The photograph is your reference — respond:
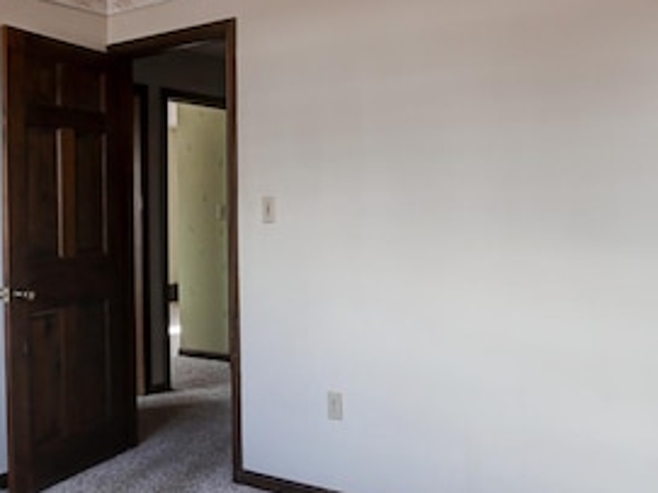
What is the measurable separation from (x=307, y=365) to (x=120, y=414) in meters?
1.20

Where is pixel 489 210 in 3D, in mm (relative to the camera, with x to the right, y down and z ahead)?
(590, -138, 2794)

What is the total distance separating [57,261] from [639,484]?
254cm

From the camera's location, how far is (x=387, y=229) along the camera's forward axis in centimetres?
303

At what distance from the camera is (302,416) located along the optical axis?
10.8 feet

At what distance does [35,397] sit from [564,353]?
2238 millimetres

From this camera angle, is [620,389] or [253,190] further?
[253,190]

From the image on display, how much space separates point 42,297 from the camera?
334 centimetres

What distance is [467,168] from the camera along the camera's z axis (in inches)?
111

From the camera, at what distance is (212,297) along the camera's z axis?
20.8 ft

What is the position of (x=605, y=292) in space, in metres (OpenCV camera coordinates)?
(0.94, 0.15, 2.59)

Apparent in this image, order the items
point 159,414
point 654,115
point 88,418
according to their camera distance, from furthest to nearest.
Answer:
point 159,414 → point 88,418 → point 654,115

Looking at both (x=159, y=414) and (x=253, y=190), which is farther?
(x=159, y=414)

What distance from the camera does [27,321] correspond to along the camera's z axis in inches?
129

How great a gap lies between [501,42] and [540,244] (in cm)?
75

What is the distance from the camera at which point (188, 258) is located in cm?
647

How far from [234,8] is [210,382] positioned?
304 cm

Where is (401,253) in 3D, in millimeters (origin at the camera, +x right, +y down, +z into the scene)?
(287, 25, 3000)

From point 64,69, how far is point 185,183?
3.02m

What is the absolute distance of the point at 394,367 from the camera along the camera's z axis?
120 inches

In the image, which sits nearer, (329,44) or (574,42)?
(574,42)

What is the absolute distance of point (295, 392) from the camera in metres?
3.32

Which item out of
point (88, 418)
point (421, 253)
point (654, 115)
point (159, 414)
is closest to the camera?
point (654, 115)
